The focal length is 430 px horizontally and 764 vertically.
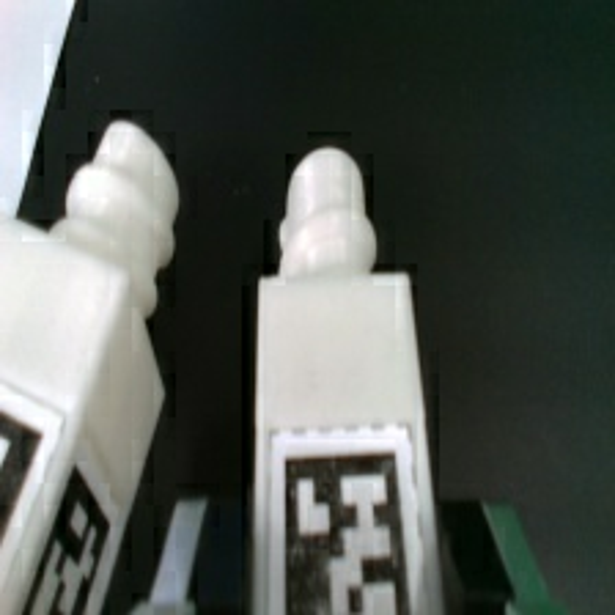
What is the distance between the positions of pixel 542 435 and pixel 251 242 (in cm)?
8.4

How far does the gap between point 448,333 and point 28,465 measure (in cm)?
9.8

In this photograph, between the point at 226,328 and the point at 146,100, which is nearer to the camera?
the point at 226,328

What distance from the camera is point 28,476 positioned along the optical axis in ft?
0.232

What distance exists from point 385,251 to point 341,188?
0.135ft

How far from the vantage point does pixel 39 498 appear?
0.070 metres

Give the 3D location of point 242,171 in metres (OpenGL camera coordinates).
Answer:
(-0.022, 0.023, -0.137)

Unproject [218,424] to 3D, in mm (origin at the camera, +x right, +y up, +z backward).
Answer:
(-24, -17, -109)

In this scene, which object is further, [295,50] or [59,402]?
[295,50]

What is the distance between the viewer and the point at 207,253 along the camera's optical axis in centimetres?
12.6

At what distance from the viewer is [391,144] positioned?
143mm

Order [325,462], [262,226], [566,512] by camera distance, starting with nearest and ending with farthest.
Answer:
[325,462], [566,512], [262,226]

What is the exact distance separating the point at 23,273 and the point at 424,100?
0.397 ft

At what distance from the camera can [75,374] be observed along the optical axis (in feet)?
0.257

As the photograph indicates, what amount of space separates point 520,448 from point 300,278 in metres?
0.065

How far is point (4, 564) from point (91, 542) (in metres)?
0.018

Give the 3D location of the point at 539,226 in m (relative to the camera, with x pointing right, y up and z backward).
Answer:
(0.070, 0.013, -0.134)

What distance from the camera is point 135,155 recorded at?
9.2 cm

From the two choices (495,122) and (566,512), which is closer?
(566,512)

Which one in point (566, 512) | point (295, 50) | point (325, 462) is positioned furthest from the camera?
point (295, 50)

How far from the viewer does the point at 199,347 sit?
11.6 cm

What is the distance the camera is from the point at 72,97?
143mm

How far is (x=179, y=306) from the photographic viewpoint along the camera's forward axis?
0.394ft
